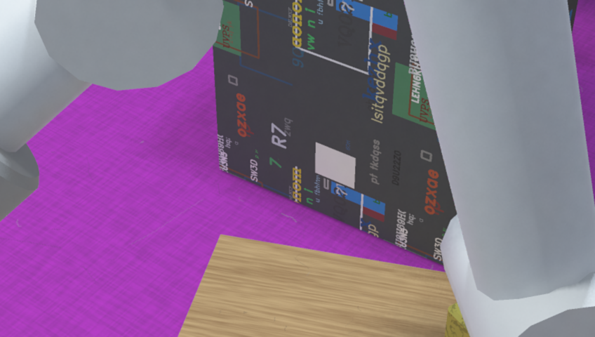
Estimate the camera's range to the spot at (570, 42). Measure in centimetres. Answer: Around 33.4 cm
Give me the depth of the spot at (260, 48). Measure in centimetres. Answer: Around 64.3 cm
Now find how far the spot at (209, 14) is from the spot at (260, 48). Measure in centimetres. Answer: Around 27.8 cm
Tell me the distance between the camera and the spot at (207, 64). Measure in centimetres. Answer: Around 81.2 cm
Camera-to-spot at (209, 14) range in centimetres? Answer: Around 36.6 cm
